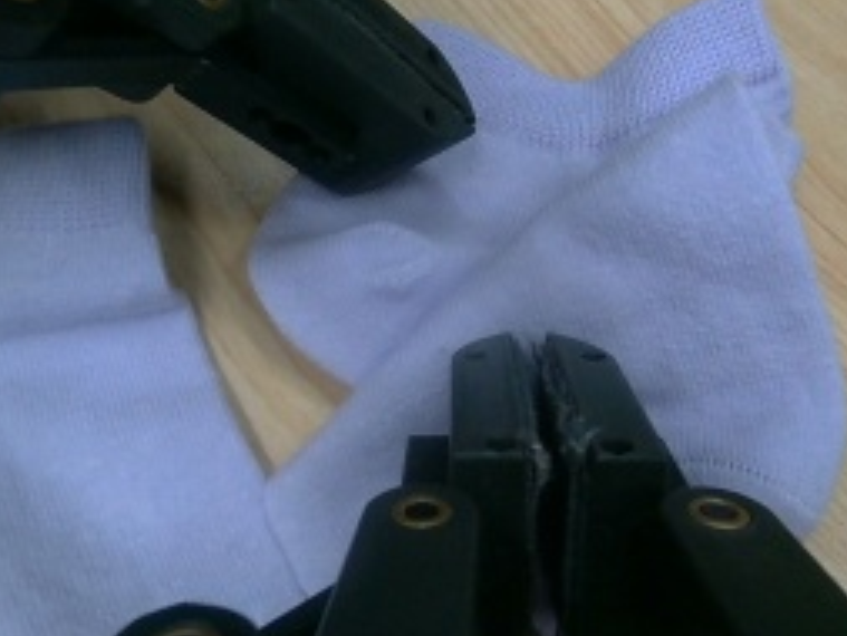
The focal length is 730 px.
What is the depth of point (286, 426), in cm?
11.4
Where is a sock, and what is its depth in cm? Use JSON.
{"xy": [594, 225], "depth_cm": 9.7}
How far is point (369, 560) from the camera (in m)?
0.062
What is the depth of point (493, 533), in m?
0.072
